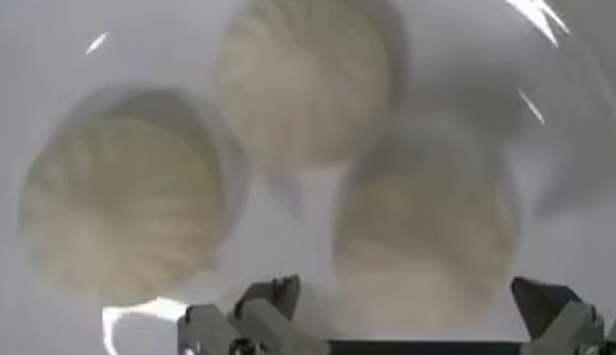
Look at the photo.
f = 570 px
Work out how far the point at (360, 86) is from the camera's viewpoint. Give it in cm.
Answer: 26.9 cm
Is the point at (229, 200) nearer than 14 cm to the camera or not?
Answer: no
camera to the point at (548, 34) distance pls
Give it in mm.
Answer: 259 mm
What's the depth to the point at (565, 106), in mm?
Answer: 263 mm
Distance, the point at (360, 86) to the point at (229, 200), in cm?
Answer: 8.2 cm
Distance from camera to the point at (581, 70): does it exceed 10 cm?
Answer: yes
